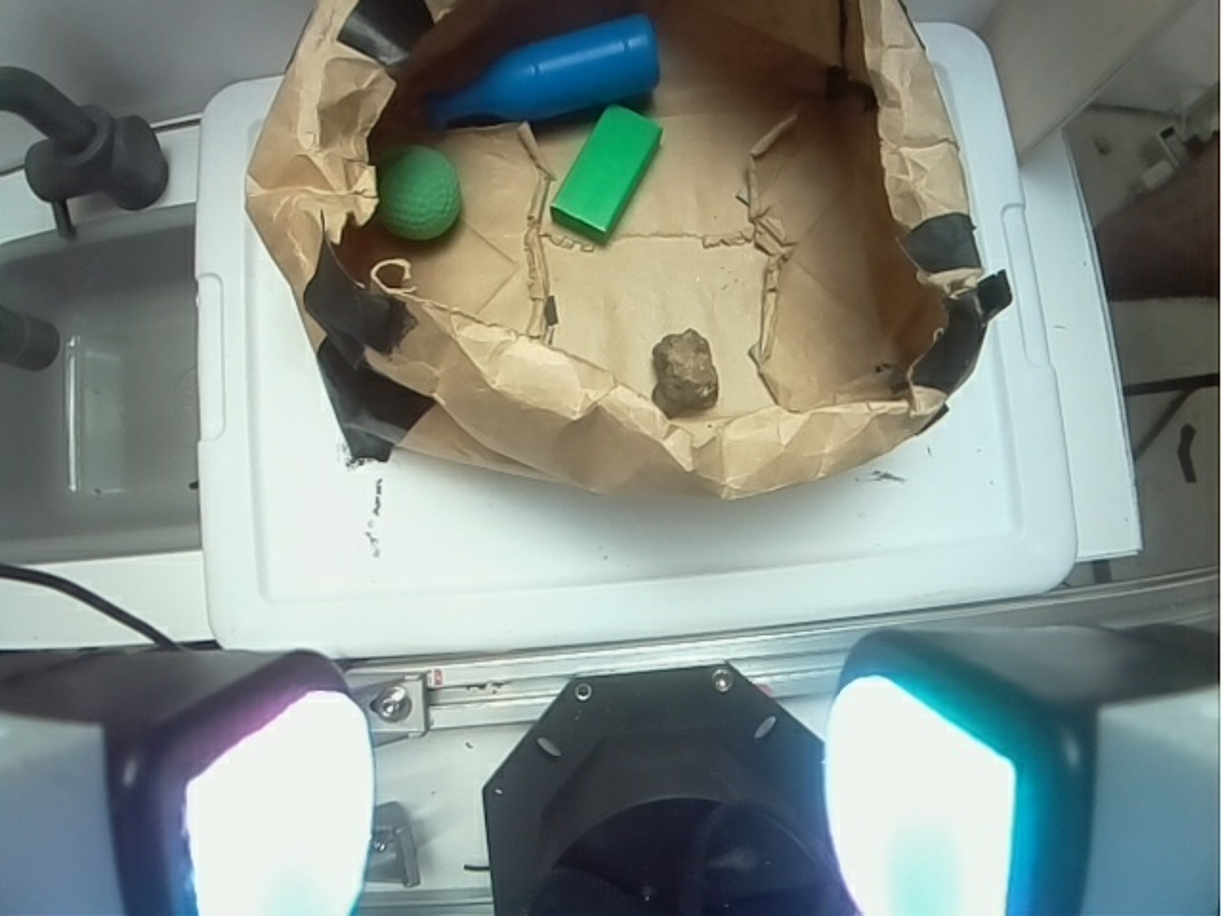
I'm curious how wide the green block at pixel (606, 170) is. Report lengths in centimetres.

Around 3.1 centimetres.

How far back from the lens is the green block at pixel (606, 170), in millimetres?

Around 295 millimetres.

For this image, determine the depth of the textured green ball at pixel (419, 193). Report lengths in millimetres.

Around 276 millimetres.

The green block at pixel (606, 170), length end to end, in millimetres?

Around 66 millimetres.

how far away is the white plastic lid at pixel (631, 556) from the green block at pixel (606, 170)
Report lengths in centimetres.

Around 18.1 centimetres.

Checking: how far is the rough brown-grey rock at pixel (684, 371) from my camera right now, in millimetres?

Around 272 millimetres.

